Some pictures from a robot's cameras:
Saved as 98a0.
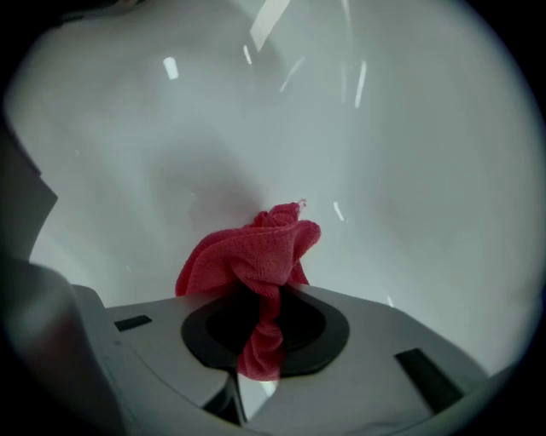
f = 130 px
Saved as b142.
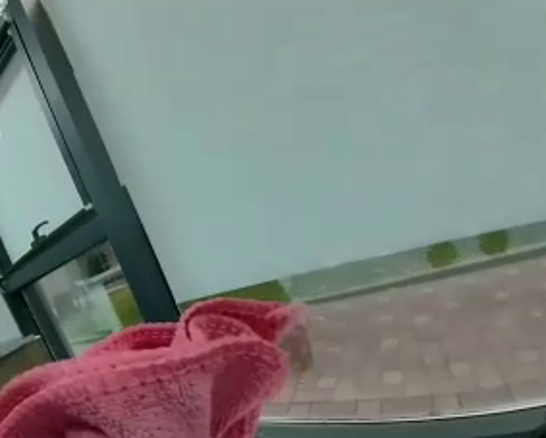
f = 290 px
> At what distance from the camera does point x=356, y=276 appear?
69.3 centimeters.
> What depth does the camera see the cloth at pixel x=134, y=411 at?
5.7 centimeters.
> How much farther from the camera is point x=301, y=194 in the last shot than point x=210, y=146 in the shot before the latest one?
55.1 centimeters.
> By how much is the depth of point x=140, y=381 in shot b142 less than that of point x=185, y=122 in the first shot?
7.0 centimeters.
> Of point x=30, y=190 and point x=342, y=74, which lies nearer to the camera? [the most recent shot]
Point x=342, y=74.
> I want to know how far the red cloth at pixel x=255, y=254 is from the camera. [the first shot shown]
8.0 centimeters.
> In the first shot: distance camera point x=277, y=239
8.3 centimeters.
